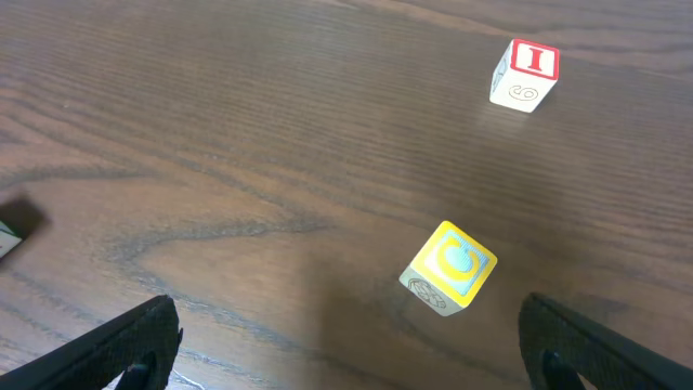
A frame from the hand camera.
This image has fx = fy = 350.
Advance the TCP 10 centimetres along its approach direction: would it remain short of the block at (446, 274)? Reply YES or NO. NO
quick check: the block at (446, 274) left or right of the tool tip Right
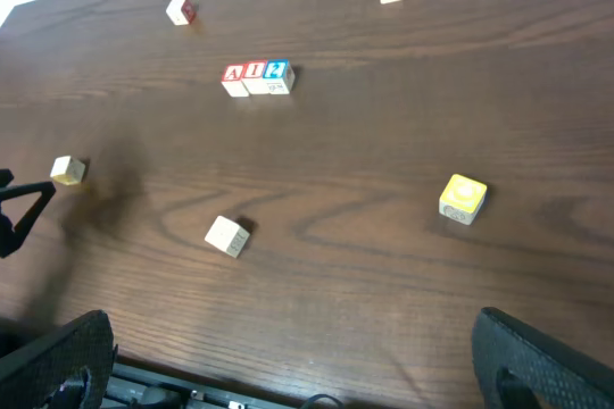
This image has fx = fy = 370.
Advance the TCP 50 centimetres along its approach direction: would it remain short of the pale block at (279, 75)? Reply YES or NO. NO
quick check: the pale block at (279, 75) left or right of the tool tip Left
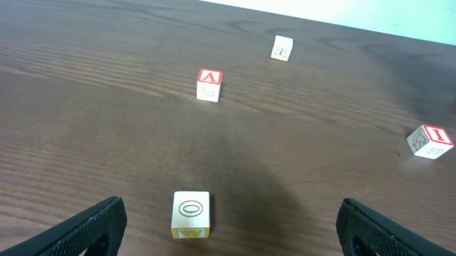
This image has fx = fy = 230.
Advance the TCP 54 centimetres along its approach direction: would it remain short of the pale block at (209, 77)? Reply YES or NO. NO
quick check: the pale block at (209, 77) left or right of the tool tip Left
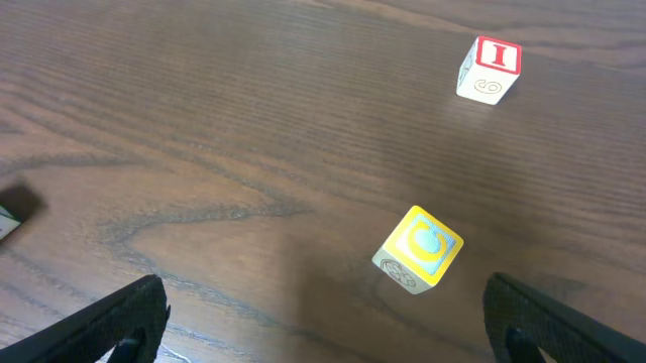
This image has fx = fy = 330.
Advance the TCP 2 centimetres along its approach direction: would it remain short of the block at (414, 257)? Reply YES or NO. YES
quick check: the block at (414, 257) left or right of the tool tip Right
